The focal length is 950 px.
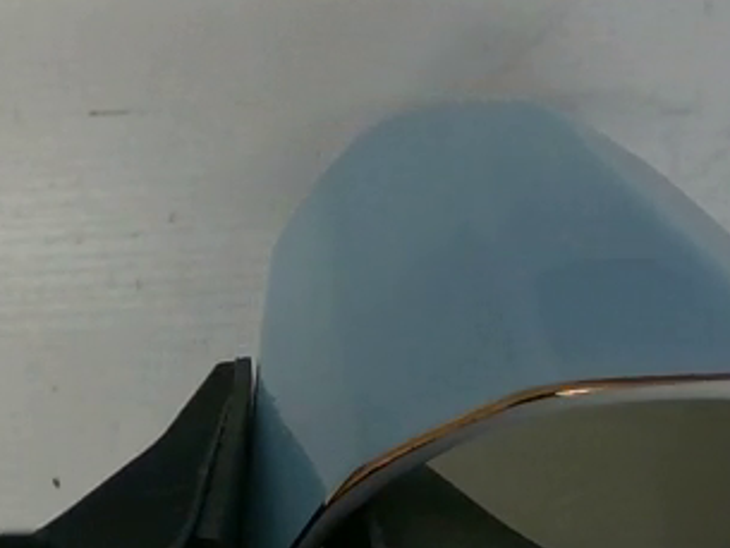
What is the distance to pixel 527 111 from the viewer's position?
217mm

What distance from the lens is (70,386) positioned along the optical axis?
0.806 feet

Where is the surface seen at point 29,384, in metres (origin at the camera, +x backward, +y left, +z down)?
(-0.246, 0.089, 0.029)

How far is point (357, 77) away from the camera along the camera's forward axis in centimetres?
21.7

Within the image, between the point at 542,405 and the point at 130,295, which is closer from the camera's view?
the point at 542,405

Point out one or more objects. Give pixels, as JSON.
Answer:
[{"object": "light blue mug", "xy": [585, 305]}]

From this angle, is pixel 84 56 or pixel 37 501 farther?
pixel 37 501

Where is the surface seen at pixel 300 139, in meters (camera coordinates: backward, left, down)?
(-0.222, 0.015, -0.032)

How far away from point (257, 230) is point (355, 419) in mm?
142

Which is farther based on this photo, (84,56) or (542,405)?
(84,56)

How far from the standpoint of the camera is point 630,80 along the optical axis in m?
0.21

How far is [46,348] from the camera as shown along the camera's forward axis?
24.2 centimetres

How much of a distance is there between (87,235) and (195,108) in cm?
4.3

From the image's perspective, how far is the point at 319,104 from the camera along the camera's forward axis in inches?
8.62

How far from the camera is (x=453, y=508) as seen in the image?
0.09 m

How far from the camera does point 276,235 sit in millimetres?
230

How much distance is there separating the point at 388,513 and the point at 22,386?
18.7cm

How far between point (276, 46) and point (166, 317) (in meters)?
0.07
